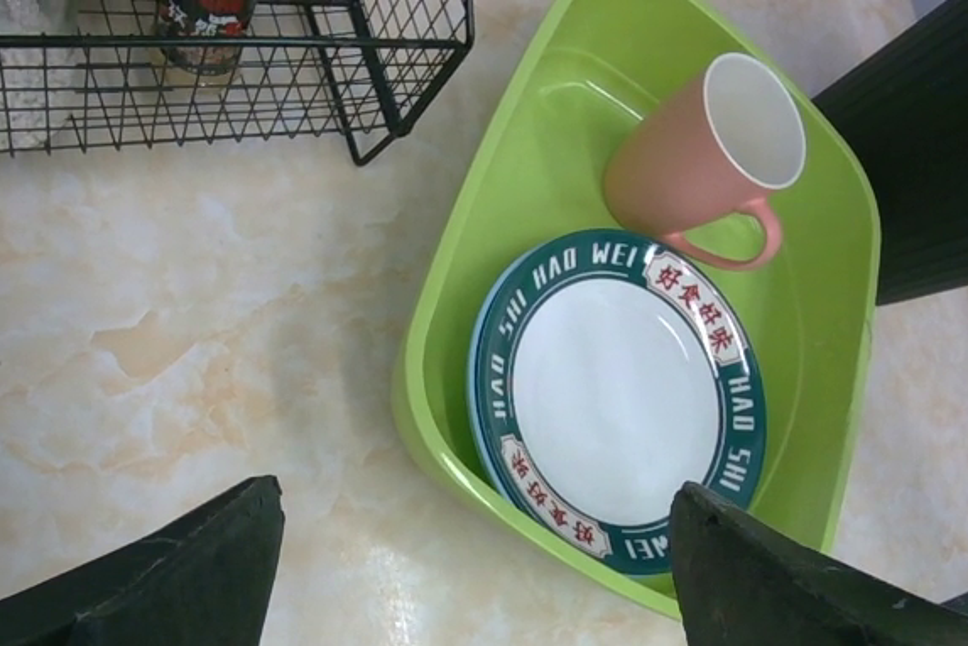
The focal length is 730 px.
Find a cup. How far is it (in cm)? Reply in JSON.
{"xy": [712, 153], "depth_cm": 39.7}
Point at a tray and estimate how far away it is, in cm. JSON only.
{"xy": [592, 80], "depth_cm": 50.1}
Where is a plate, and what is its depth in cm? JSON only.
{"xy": [612, 381], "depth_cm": 43.7}
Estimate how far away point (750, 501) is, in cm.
45.9
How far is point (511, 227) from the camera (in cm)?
44.5
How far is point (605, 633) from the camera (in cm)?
42.3
